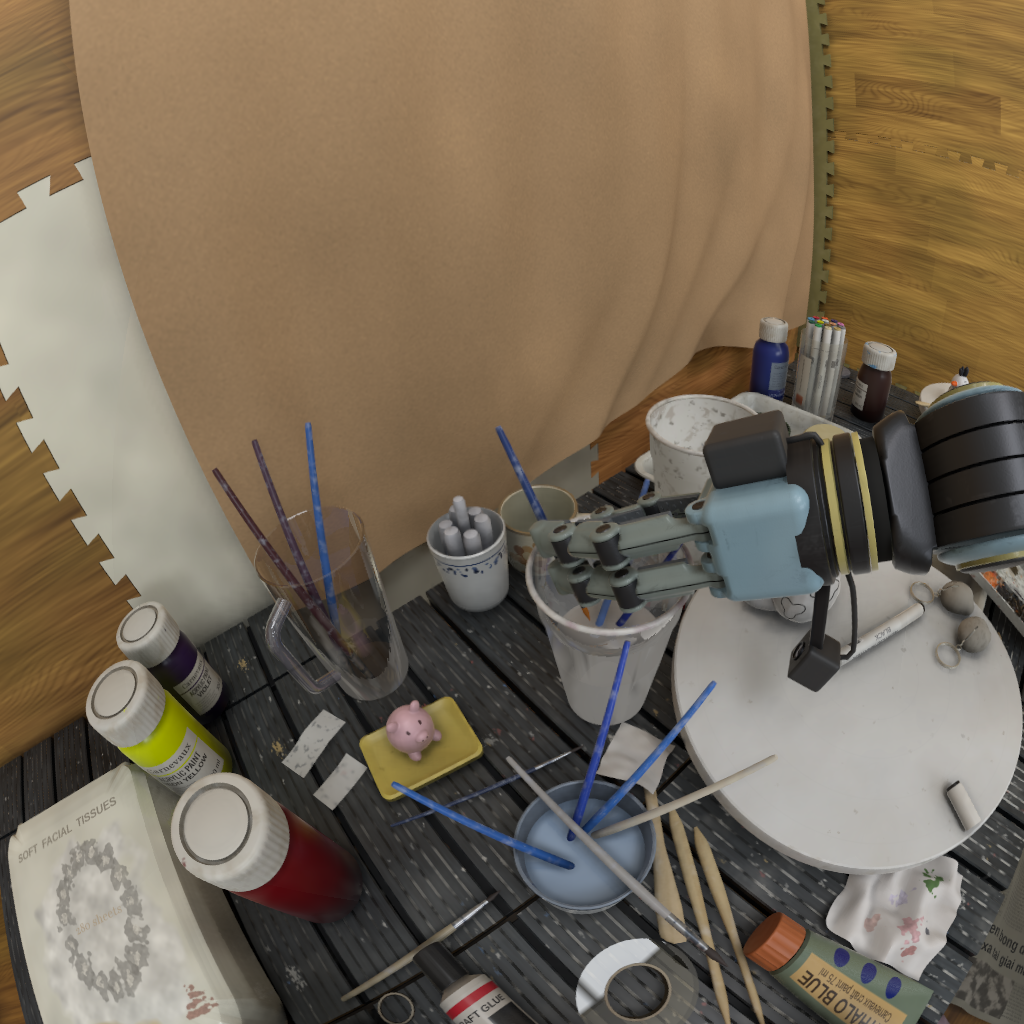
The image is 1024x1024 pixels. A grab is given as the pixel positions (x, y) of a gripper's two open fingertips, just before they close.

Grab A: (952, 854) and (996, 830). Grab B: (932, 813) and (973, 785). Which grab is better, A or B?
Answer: B

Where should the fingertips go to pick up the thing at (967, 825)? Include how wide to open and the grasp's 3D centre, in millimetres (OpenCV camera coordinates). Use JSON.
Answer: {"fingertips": [[942, 819], [973, 798]], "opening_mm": 31, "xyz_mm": [273, 182, 187]}

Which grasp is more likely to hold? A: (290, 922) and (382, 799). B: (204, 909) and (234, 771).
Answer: B

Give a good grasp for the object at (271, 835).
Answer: [[215, 904], [280, 782]]

